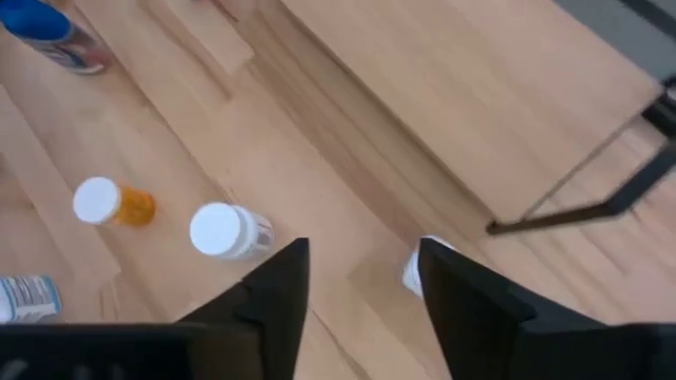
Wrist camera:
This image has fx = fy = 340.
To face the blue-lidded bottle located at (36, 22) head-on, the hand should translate 32.1cm to the left and 9.7cm up.
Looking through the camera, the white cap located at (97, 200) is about 32.6cm away.
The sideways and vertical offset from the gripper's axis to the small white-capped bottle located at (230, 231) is 9.5cm to the left and 7.1cm down.
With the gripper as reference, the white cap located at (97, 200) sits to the left.
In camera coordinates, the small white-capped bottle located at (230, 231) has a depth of 27.7cm.
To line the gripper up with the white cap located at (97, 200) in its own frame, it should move 23.8cm to the left and 6.6cm down.
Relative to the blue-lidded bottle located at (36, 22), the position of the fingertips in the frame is lower.
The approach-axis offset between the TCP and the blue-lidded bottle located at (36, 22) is 29.7cm.
